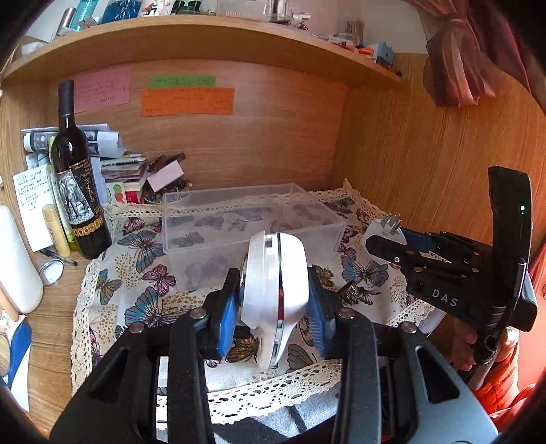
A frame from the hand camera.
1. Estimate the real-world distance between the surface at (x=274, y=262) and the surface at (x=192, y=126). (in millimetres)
Just about 413 millimeters.
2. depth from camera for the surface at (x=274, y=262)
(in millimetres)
I'd estimate 107 millimeters.
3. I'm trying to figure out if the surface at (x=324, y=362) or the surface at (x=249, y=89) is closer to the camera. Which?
I'd say the surface at (x=324, y=362).
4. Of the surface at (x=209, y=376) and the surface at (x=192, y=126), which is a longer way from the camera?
I'd go with the surface at (x=192, y=126).
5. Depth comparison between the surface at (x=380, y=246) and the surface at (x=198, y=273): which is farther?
My answer is the surface at (x=198, y=273).
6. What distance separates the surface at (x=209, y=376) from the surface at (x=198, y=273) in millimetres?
Somewhere around 122 millimeters.
